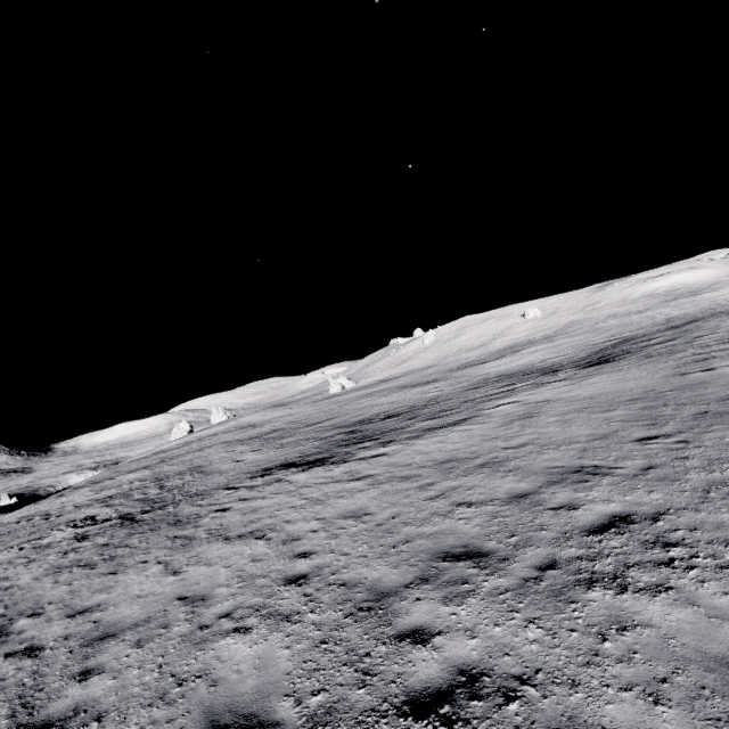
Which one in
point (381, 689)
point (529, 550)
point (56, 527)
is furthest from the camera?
point (56, 527)

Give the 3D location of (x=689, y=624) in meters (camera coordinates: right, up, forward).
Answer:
(3.64, -2.91, 4.08)

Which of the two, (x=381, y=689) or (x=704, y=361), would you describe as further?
(x=704, y=361)

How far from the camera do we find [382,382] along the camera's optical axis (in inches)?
2665

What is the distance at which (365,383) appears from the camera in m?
74.8

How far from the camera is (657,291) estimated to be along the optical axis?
63.4 metres

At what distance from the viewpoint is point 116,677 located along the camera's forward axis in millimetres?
5957

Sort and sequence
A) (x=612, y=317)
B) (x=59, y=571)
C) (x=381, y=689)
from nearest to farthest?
(x=381, y=689) < (x=59, y=571) < (x=612, y=317)

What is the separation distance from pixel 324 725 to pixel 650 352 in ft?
86.0

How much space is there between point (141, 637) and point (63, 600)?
4764 mm

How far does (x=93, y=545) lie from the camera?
14312 millimetres

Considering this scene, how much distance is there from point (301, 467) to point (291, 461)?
8.04 ft

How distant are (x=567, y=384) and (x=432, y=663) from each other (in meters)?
18.6

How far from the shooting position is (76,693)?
5.83 meters

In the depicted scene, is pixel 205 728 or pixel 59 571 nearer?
pixel 205 728

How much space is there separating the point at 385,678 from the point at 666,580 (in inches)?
152

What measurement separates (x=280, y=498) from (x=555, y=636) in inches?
429

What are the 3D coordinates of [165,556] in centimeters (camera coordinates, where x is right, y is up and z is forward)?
(-597, -576, 1095)

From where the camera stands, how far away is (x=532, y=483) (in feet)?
29.0

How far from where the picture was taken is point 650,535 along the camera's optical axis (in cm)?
574

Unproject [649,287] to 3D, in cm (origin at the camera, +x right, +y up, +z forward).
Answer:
(5167, 1392, 6600)

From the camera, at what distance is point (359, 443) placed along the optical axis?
20.0m

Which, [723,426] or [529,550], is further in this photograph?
[723,426]
